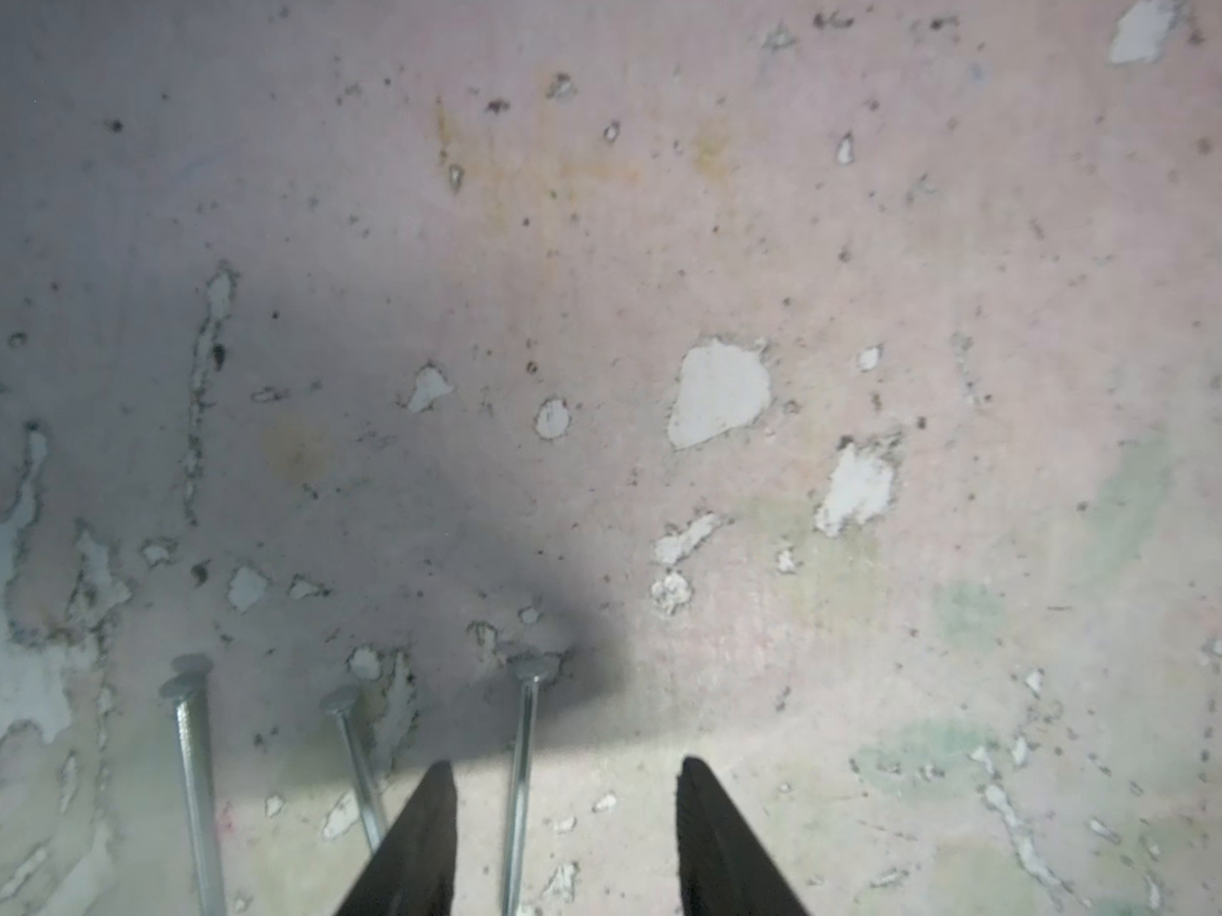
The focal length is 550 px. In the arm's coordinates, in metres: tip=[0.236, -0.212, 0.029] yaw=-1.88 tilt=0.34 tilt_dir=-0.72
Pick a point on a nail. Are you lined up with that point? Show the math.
Nail: at (338, 704)
Where the gripper would land: (554, 710)
Error right in the picture ≈ -0.041 m
Error up in the picture ≈ 0.007 m
Picture right, in the arm's axes = (cos(yaw), sin(yaw)) = (cos(-1.88), sin(-1.88)) = (-0.304, -0.953)
Picture up, in the arm's axes = (-sin(yaw), cos(yaw)) = (0.953, -0.304)
Move = error right × picture right + error up × picture up = -0.041 × (-0.304, -0.953) + 0.007 × (0.953, -0.304) = (0.019, 0.037) m
New position = tip + move = (0.236, -0.212) + (0.019, 0.037) = (0.255, -0.175) m
Distance to move = √(0.019² + 0.037²) = 0.042 m
Lined up (within 0.02 m)? 0.042 ≥ 0.02, so no
